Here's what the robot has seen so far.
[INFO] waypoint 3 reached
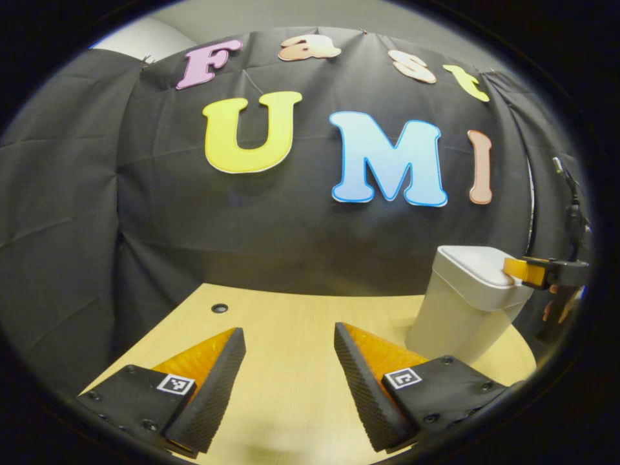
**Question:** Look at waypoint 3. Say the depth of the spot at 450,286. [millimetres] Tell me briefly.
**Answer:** Roughly 330 millimetres.

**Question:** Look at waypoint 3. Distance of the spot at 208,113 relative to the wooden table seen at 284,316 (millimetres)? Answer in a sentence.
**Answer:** They're about 852 millimetres apart.

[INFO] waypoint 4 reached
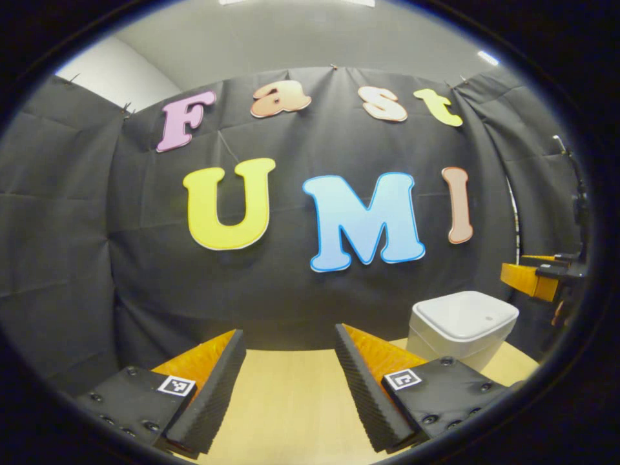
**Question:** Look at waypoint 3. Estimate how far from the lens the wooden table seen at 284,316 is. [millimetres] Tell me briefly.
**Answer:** 613 millimetres, roughly.

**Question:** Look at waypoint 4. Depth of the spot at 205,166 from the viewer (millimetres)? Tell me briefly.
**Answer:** Roughly 679 millimetres.

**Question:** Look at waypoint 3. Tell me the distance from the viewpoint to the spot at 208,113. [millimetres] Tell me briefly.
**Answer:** About 566 millimetres.

